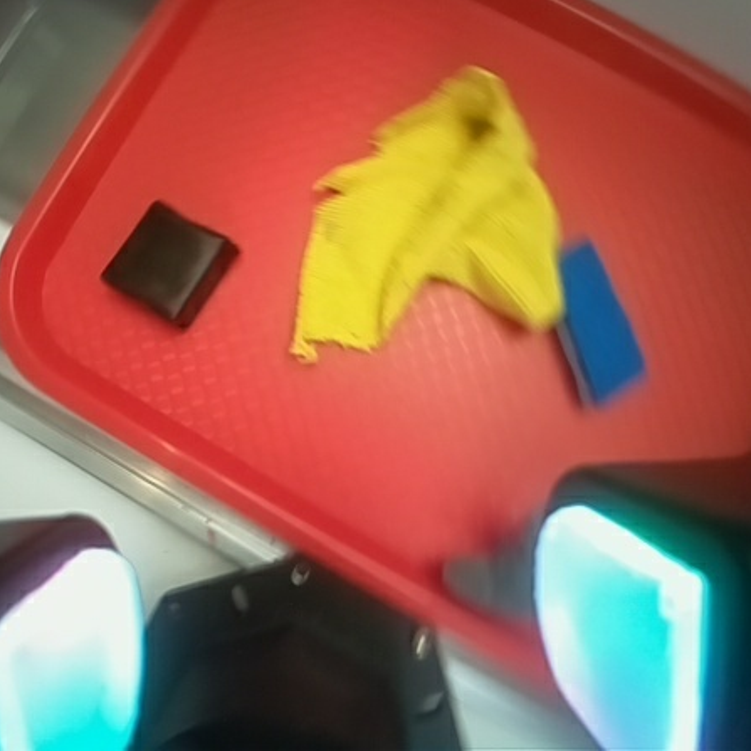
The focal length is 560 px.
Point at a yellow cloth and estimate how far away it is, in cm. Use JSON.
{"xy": [439, 212], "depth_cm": 24.4}
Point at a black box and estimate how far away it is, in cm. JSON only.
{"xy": [170, 261], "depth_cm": 24.1}
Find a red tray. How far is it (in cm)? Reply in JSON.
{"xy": [387, 434], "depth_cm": 25.2}
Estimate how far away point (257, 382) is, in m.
0.256
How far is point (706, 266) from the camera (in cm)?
26.3
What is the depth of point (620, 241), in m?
0.265
